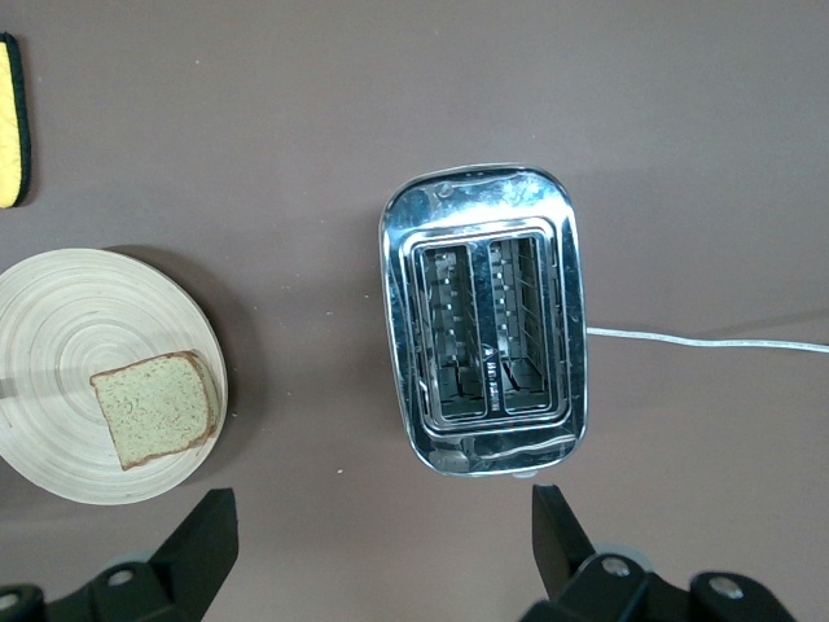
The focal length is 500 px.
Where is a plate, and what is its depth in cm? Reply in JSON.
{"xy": [84, 311], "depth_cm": 57.5}
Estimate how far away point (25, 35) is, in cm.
53.8
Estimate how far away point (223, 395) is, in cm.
57.7
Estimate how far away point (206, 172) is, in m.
0.555
